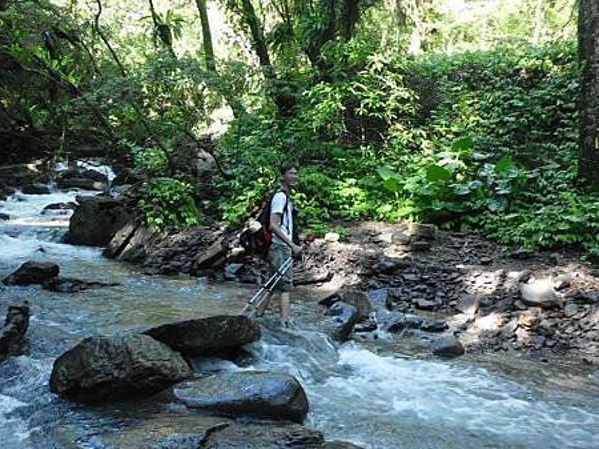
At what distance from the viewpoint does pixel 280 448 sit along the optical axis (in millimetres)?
4097

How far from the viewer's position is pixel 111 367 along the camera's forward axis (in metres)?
4.77

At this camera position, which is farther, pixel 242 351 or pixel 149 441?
pixel 242 351

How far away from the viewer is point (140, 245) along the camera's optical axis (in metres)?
11.8

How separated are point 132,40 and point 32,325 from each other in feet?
57.6

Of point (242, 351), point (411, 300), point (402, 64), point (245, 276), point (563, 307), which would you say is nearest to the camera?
point (242, 351)

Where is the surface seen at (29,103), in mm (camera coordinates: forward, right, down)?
(19632, -9932, -4454)

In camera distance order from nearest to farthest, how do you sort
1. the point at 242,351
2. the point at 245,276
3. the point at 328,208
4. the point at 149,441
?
the point at 149,441 < the point at 242,351 < the point at 245,276 < the point at 328,208

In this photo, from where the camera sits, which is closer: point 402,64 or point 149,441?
point 149,441

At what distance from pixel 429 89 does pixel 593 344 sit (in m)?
10.9

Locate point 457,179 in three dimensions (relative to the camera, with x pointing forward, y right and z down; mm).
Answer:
(11447, 3540, -1011)

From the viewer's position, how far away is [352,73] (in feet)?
49.0

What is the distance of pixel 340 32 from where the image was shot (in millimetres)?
15787

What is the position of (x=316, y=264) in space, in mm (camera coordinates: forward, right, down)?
(10378, 342, 811)

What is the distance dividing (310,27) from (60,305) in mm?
11273

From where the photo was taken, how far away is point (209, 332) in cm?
581

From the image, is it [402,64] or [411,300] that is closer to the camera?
[411,300]

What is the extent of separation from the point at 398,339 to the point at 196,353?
3.08 meters

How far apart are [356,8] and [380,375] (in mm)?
12708

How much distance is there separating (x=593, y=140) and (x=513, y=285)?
4.03 metres

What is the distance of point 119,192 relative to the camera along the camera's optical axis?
1673cm

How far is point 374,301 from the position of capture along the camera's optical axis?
8.67 meters

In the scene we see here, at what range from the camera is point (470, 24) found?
3355cm
